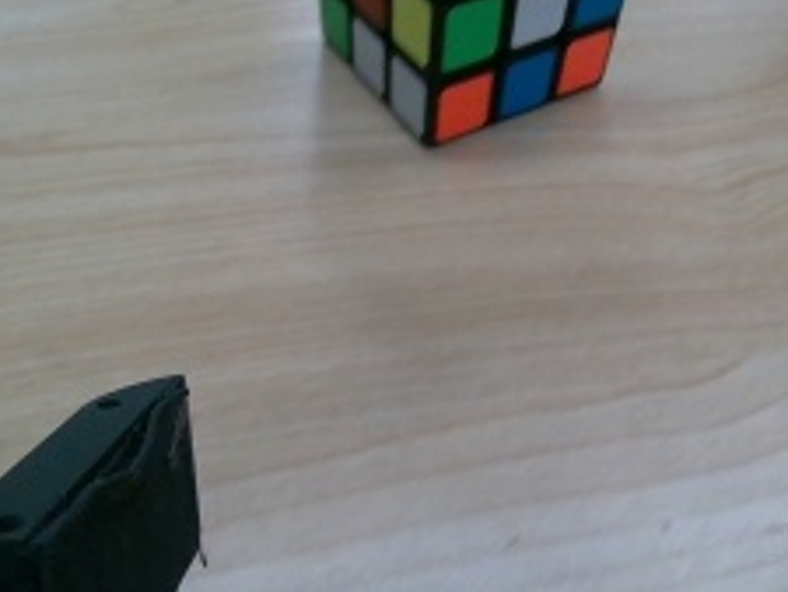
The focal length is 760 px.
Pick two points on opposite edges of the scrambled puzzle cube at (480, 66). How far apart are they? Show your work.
Real size ≈ 6.4 cm
Endpoints: (351, 66), (604, 66)
Size in pixels = 604 - 351 = 253 px
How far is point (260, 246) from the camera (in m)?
0.166
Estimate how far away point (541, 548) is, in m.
0.131
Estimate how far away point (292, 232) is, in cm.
16.8
